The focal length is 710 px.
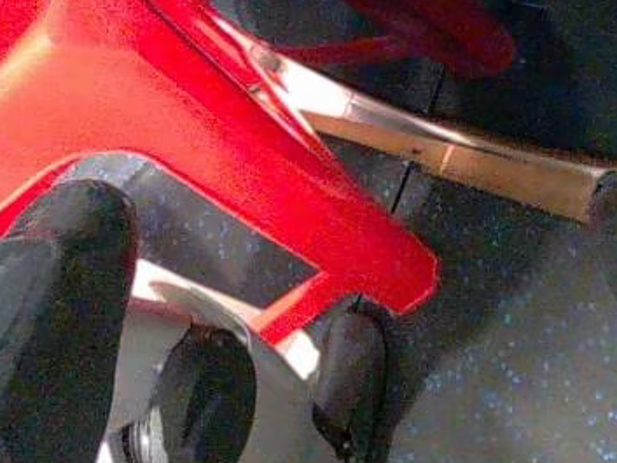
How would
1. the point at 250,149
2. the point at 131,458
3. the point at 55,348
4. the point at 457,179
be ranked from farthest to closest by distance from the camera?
the point at 457,179, the point at 250,149, the point at 131,458, the point at 55,348

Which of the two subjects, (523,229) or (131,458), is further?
(523,229)

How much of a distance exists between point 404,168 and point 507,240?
0.399 ft

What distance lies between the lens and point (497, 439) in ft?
2.00

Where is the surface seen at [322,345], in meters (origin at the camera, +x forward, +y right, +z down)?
(0.667, 0.012, 0.104)

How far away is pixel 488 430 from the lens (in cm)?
61.2

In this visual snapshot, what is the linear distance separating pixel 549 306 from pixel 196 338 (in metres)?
0.38

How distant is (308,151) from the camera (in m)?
0.47

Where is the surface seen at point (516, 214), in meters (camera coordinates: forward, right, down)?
(0.633, 0.184, -0.016)

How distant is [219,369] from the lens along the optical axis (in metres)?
0.34

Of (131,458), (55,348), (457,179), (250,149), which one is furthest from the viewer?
(457,179)

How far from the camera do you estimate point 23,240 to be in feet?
0.24

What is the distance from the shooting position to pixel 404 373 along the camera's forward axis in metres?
0.65

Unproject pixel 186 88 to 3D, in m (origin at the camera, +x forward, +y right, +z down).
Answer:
(0.359, -0.063, -0.074)

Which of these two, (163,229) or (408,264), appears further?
(163,229)

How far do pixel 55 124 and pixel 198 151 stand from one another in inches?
3.21

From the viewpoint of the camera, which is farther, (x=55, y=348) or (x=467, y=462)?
(x=467, y=462)

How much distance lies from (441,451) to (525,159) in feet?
0.91

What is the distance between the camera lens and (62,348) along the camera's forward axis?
0.07 meters

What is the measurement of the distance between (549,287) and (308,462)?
0.809ft

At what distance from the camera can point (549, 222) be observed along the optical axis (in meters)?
0.62

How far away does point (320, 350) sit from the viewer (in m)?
0.67
